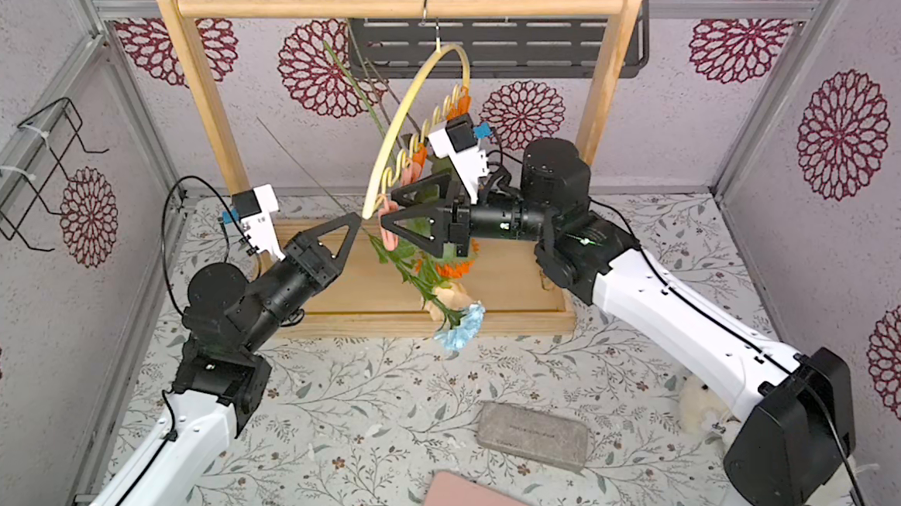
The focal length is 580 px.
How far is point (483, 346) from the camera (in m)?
1.005
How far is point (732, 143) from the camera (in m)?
1.186
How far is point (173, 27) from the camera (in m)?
0.652
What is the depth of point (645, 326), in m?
0.560
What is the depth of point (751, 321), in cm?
103.8
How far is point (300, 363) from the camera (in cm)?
98.4
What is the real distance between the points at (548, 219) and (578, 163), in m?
0.066
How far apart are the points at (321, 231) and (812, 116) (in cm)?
89.1
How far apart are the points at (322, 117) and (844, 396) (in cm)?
94.0
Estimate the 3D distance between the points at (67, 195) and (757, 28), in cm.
118.7
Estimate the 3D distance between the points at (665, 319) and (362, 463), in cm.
53.4
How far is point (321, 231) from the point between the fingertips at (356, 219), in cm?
5.1
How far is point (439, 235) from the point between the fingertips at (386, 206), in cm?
8.3
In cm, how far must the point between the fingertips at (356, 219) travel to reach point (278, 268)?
11.6
